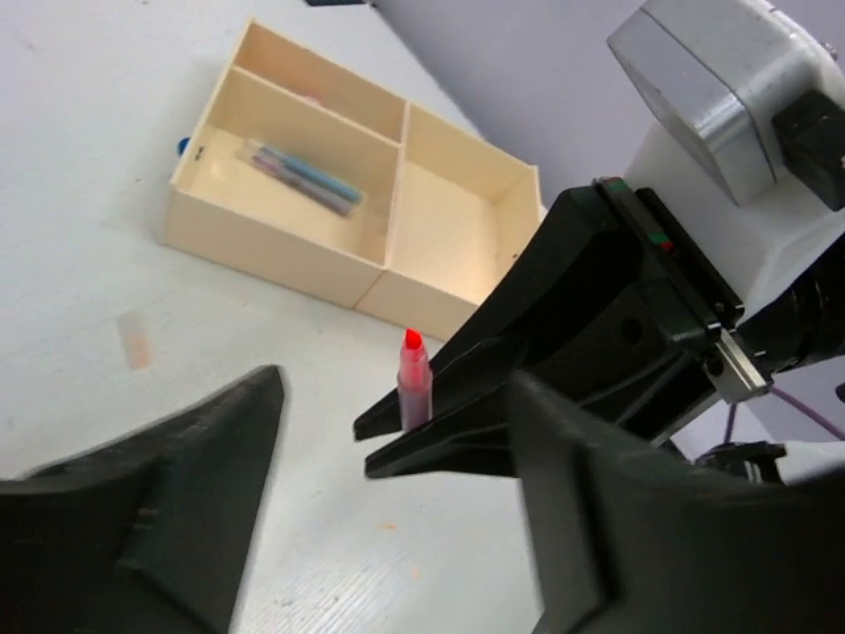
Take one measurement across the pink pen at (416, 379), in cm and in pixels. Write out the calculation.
Physical size ≈ 1.0 cm
Endpoints: (397, 380), (430, 379)
Size in pixels = √((430 - 397)² + (380 - 379)²) = 33 px
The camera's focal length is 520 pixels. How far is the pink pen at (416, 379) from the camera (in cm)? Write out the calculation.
Depth = focal length · physical size / size in pixels = 520 · 1.0 / 33 = 15.8 cm
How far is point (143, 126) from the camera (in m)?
0.445
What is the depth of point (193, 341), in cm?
38.3
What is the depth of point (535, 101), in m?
0.697
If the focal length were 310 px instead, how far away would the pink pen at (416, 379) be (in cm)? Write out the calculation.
Depth = focal length · physical size / size in pixels = 310 · 1.0 / 33 = 9.4 cm
